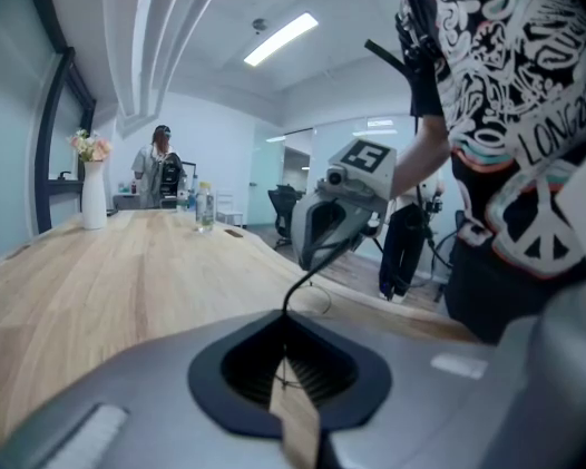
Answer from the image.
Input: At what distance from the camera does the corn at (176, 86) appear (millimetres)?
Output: no corn visible
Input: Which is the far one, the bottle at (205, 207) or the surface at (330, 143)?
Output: the surface at (330, 143)
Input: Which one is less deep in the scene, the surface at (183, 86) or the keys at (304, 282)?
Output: not visible
